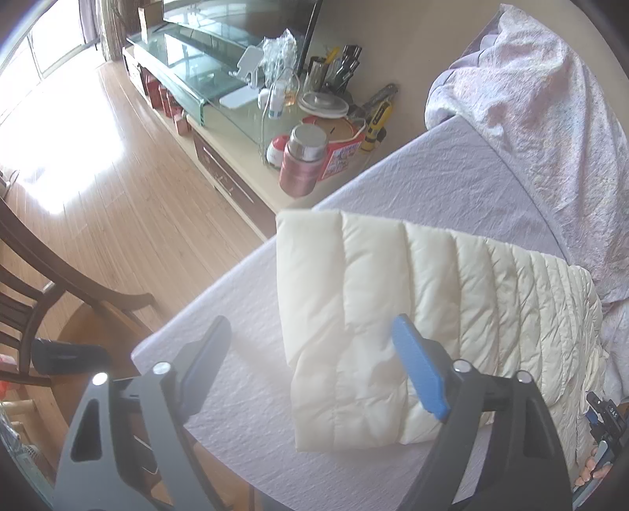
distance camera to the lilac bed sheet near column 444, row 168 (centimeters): 21
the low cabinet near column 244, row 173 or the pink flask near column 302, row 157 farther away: low cabinet
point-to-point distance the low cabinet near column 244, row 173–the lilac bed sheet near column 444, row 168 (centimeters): 51
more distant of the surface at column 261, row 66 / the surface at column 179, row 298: surface at column 179, row 298
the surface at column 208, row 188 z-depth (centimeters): 94
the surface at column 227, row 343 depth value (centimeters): 11
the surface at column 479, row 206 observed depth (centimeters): 21
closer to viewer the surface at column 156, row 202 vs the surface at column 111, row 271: surface at column 111, row 271
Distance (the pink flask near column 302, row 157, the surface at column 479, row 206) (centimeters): 37
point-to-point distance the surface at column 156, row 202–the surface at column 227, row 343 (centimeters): 105
